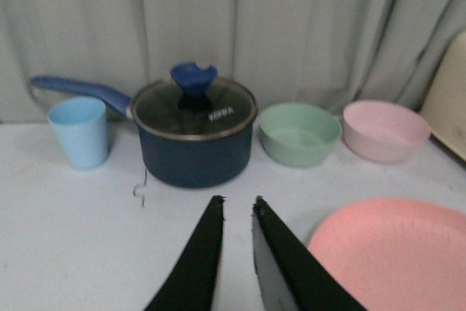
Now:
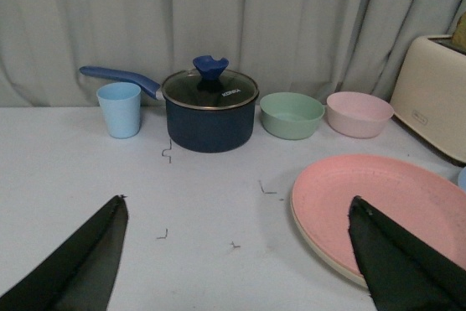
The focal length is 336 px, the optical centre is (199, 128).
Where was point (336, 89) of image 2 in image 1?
[355, 96]
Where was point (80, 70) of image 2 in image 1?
[32, 82]
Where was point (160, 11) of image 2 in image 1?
[128, 4]
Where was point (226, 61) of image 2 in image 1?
[215, 70]
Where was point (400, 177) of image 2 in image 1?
[450, 230]
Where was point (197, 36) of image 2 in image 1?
[178, 36]
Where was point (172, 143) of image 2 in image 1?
[147, 176]
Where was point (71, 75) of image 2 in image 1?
[21, 86]
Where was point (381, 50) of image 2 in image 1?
[413, 50]
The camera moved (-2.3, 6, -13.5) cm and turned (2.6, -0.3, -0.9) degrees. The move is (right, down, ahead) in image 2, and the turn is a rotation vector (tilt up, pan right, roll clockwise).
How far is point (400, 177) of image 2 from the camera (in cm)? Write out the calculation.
In image 1: (450, 230)
Lens distortion: small
Corrected for the turn = (450, 230) rotated by (-2.6, 0.3, 0.9) degrees = (455, 251)
Parallax in y = 251 − 177 = 74 px
Pixels from centre = 251 − 128 = 123 px
Depth = (focal length × move down − pixels from centre × move ahead) / parallax = (336 × 6 − 123 × (-13.5)) / 74 = (2016 − (-1660.5)) / 74 = 3676.5 / 74 = 49.7 cm
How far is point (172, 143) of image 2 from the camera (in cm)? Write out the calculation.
In image 1: (147, 176)
Lens distortion: small
Corrected for the turn = (147, 176) rotated by (-2.6, 0.3, 0.9) degrees = (148, 191)
Parallax in y = 191 − 143 = 48 px
Pixels from centre = 191 − 128 = 63 px
Depth = (focal length × move down − pixels from centre × move ahead) / parallax = (336 × 6 − 63 × (-13.5)) / 48 = (2016 − (-850.5)) / 48 = 2866.5 / 48 = 59.7 cm
